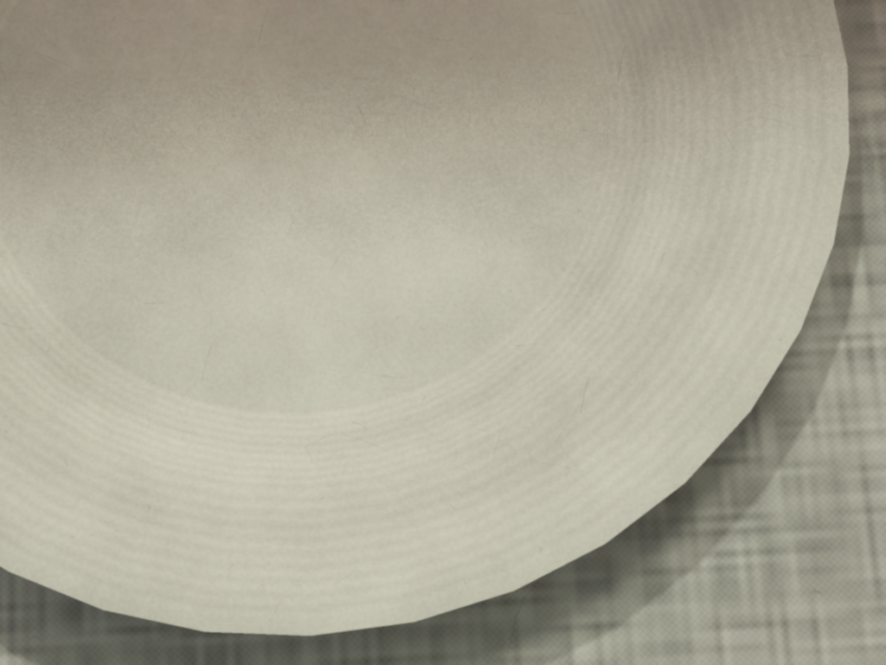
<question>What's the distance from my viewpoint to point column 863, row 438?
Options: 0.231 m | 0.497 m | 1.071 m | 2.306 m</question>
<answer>0.497 m</answer>
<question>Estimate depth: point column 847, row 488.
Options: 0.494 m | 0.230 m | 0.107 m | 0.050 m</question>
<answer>0.494 m</answer>
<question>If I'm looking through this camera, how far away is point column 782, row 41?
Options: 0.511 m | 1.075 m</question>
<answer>0.511 m</answer>
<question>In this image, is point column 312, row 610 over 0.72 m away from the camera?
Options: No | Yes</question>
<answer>No</answer>
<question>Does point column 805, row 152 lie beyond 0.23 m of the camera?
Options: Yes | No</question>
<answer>Yes</answer>
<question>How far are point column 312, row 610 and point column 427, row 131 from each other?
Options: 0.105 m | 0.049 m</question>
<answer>0.105 m</answer>
